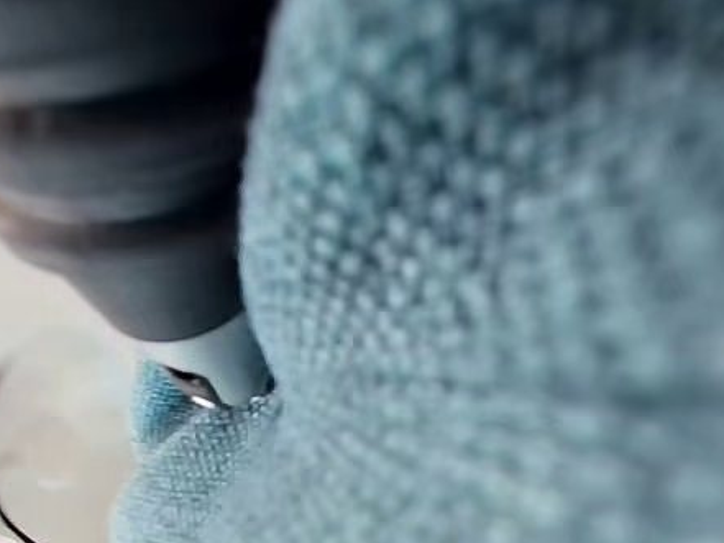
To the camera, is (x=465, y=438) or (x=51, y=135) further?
(x=51, y=135)

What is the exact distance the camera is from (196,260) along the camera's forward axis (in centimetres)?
8.3

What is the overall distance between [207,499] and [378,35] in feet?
0.235

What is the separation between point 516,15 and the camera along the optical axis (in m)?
0.039

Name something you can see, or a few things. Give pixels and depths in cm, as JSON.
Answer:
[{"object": "cushion", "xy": [567, 304], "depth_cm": 3.8}]

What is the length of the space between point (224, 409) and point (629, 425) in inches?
2.88

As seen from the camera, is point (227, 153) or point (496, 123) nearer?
point (496, 123)

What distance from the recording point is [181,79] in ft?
0.220

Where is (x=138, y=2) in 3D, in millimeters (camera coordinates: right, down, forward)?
(-27, -32, 60)

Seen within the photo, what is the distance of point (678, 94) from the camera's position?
39mm

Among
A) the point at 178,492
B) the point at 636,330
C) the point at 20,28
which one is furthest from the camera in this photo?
the point at 178,492

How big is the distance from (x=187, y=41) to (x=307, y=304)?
0.038 meters

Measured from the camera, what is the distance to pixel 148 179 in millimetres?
73

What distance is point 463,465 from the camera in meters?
0.040

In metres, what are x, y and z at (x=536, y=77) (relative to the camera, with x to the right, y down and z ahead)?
(0.013, -0.015, 0.040)

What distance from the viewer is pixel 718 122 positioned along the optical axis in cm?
4.8

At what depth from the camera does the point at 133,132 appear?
2.70 inches
